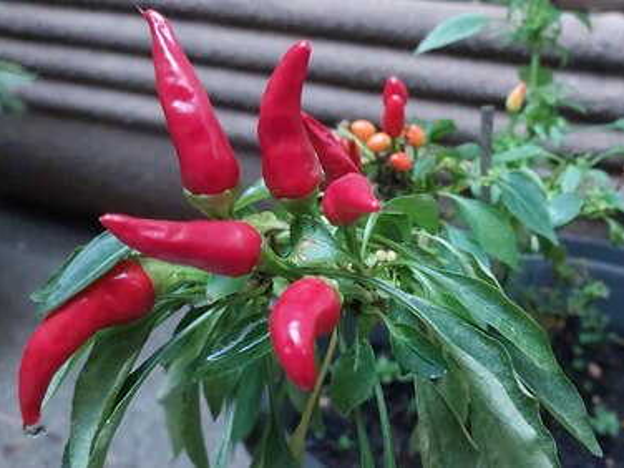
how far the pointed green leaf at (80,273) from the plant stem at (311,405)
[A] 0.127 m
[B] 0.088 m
[B]
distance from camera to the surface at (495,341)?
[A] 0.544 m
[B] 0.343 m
[B]
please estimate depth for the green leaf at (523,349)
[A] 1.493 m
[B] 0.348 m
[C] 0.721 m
[B]
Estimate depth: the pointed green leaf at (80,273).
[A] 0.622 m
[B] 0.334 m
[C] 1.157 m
[B]
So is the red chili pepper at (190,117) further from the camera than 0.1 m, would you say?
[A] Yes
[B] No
[A]
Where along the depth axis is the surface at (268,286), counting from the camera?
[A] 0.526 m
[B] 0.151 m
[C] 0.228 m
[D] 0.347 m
[D]
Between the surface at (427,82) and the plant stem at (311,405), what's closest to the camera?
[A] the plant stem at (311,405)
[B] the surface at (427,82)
[A]
